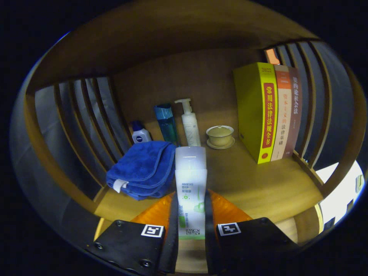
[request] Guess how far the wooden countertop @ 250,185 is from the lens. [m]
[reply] Around 0.224 m.
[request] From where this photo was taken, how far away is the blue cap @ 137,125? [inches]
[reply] Maybe 16.1 in.
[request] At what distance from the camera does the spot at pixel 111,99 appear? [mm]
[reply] 368 mm.
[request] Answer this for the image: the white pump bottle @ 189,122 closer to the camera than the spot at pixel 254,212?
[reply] no
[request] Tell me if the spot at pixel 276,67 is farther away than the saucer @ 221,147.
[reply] no
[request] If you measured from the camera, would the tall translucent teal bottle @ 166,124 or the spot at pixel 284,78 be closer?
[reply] The spot at pixel 284,78 is nearer.
